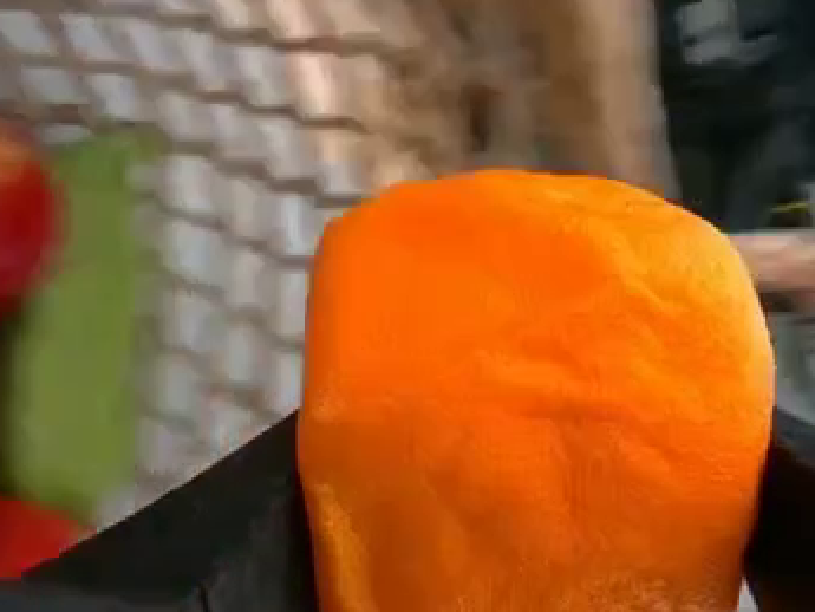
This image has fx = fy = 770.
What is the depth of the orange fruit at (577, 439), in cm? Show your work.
True span ~ 5.1 cm
Edge pixels: (298, 439), (766, 439)
Span in the image = 766 - 298 = 468 px
Distance from the camera = focal length * true span / span in the image = 770 * 5.1 / 468 = 8.4 cm
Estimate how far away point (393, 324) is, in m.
0.082
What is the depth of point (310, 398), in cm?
8.2
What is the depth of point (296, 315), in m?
0.269
